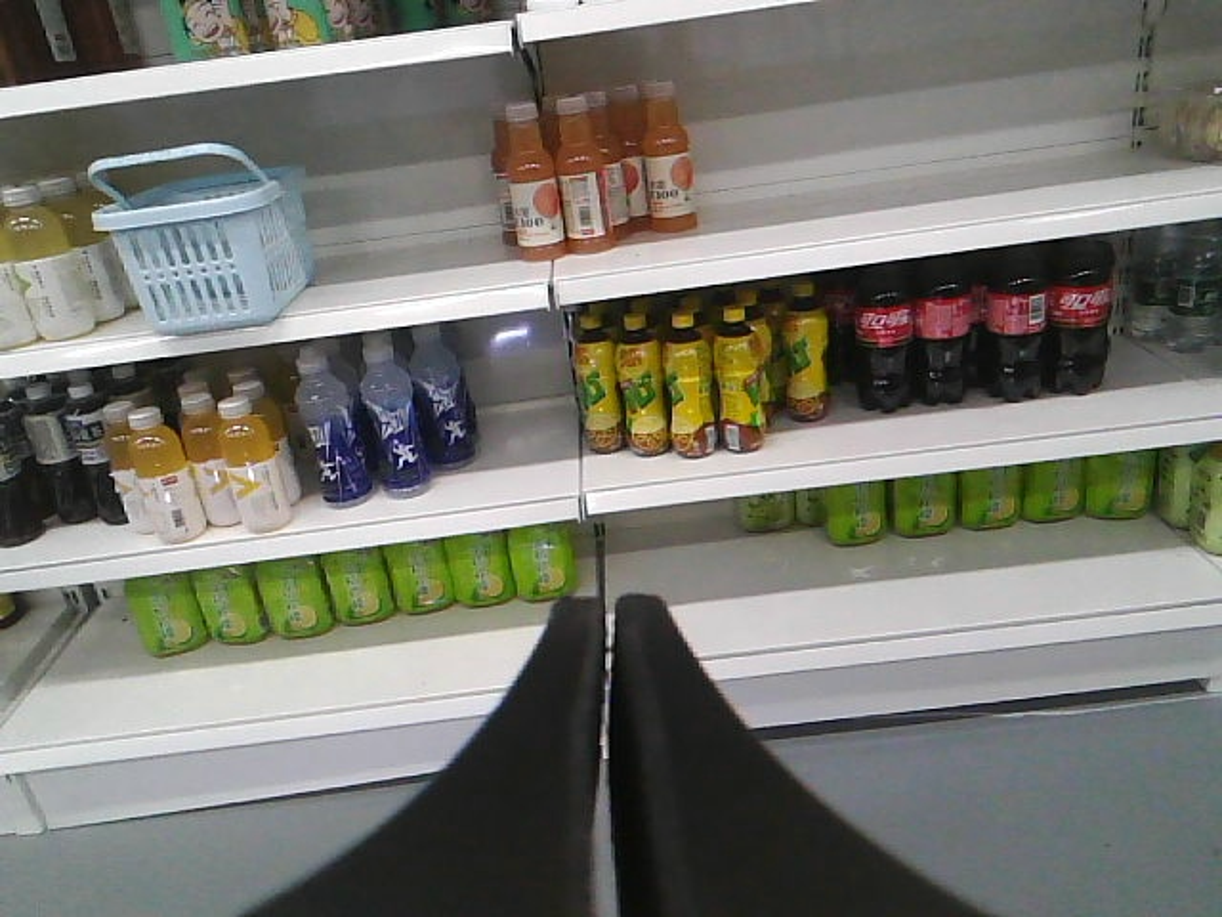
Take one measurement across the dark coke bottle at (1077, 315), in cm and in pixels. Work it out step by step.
True size ≈ 7.7 cm
Edges: (1048, 314), (1107, 318)
Size in pixels = √((1107 − 1048)² + (318 − 314)²) = 59 px
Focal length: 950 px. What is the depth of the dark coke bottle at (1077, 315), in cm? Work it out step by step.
Distance = focal length × true size ÷ size in pixels = 950 × 7.7 ÷ 59 = 124.0 cm
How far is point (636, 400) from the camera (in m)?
1.145
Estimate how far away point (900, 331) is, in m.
1.336
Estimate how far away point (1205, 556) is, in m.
1.390
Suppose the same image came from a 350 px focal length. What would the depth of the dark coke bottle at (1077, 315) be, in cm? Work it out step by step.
Distance = focal length × true size ÷ size in pixels = 350 × 7.7 ÷ 59 = 45.7 cm
